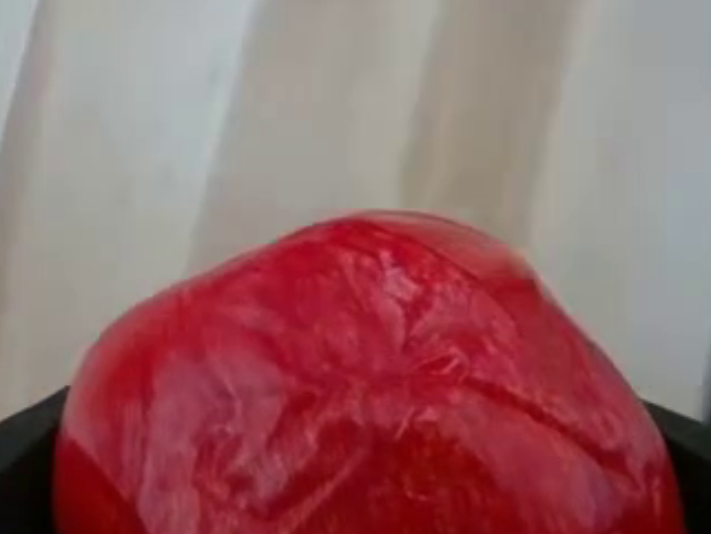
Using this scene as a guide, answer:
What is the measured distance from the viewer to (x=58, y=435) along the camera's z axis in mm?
82

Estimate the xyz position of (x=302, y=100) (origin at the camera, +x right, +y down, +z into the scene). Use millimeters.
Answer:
(-13, -39, 168)

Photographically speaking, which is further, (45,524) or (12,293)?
(12,293)

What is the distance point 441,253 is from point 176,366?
31mm

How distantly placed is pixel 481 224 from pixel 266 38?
6.8 cm

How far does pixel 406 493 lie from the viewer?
0.218 ft

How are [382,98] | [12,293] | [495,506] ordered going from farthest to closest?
1. [382,98]
2. [12,293]
3. [495,506]

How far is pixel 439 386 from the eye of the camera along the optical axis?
7.0 cm

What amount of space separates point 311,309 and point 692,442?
0.049 meters

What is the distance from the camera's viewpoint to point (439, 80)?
0.177 meters

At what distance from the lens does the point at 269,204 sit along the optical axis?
0.166 m

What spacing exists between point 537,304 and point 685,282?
132mm

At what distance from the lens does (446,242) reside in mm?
82

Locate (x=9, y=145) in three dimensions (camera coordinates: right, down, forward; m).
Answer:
(-0.076, -0.027, 0.151)

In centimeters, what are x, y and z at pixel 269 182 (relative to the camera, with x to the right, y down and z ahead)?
(-2.0, -1.9, 16.6)

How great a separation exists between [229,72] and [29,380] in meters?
0.083

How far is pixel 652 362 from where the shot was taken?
19.2 centimetres

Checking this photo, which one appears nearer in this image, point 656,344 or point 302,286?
point 302,286

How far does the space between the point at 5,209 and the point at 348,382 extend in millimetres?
114

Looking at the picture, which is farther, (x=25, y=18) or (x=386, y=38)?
(x=386, y=38)

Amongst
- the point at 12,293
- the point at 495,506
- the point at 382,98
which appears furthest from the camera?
the point at 382,98

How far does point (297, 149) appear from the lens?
16.8 centimetres

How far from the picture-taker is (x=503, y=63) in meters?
0.181
